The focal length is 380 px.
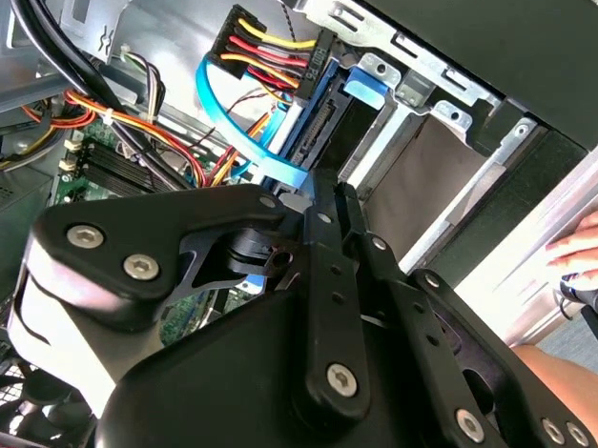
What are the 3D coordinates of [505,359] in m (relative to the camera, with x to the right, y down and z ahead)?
(0.051, 0.034, 0.093)

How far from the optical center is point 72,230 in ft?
0.239

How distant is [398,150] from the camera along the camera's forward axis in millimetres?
315

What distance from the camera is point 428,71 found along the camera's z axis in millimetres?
134

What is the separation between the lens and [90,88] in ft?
0.701

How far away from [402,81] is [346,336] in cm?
11.2

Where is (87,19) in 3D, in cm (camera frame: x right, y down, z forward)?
(-13.1, -12.7, 23.0)

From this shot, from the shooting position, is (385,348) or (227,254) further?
(227,254)

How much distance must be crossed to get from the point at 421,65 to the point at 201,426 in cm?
12.9

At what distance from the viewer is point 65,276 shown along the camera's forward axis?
0.067m

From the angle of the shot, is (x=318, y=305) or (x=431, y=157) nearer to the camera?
(x=318, y=305)

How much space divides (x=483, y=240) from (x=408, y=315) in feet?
0.294

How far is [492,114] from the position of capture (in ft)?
0.460

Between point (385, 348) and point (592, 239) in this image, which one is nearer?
point (385, 348)

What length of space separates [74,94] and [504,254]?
1.244 ft

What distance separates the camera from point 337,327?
0.076 m

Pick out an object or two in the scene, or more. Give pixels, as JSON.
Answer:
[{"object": "blue flat cable", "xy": [241, 139]}]

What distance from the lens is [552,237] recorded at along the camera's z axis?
356 millimetres
